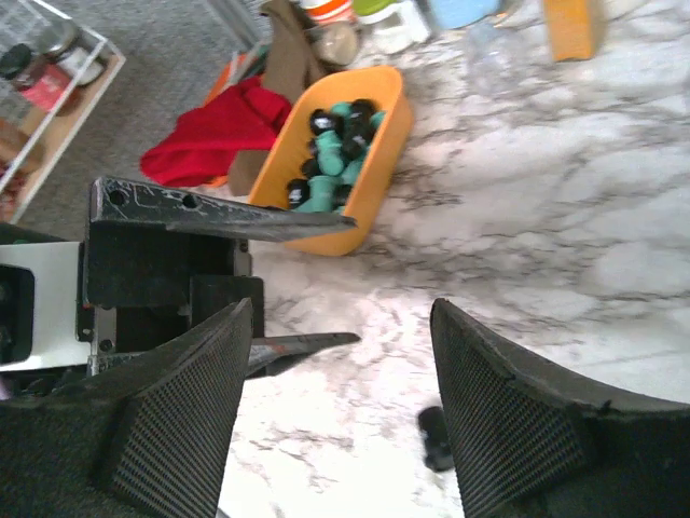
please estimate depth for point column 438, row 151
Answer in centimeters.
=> 49.2
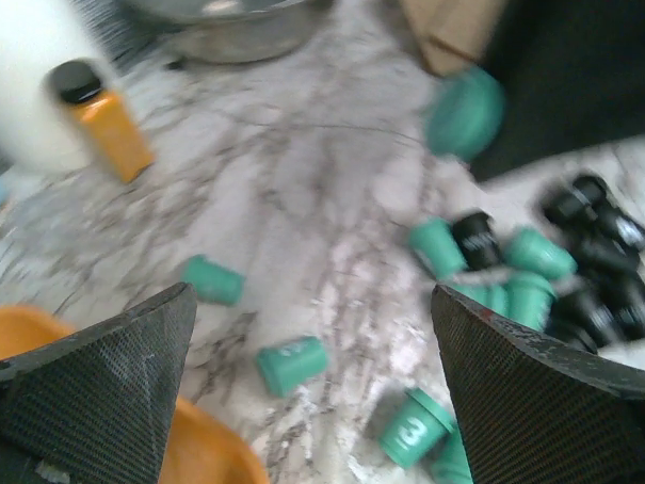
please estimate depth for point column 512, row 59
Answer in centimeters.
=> 14.4
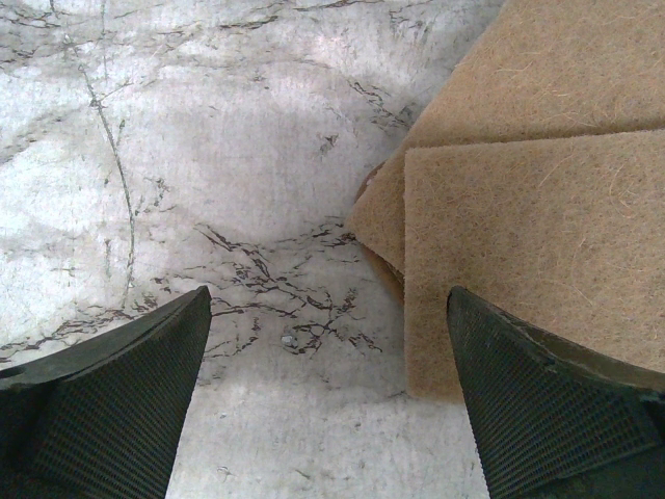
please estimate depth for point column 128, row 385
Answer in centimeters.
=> 9.1
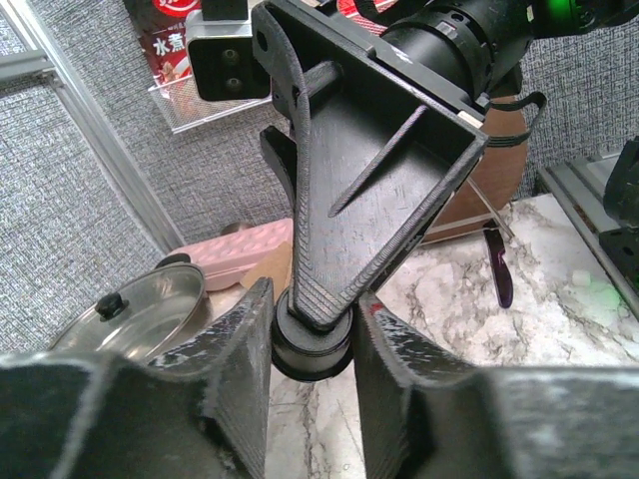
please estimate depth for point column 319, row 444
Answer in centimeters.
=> 37.0
